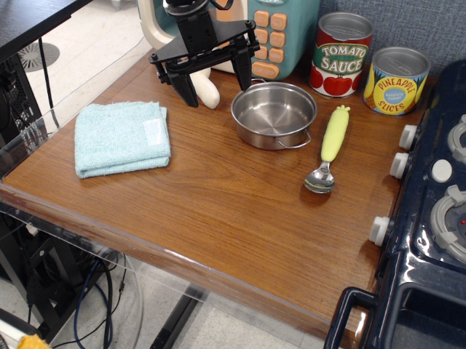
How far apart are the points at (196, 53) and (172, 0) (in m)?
0.054
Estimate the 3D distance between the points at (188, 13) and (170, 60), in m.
0.066
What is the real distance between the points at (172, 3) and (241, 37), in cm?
7.7
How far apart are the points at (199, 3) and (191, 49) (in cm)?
4.7
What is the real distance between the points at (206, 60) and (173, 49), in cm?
3.2
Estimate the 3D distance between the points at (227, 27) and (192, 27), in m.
0.041
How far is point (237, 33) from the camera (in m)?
0.399
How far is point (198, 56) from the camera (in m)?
0.422
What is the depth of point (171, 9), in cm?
36.4
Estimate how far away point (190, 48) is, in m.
0.395
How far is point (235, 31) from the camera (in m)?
0.401
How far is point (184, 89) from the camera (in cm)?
42.7
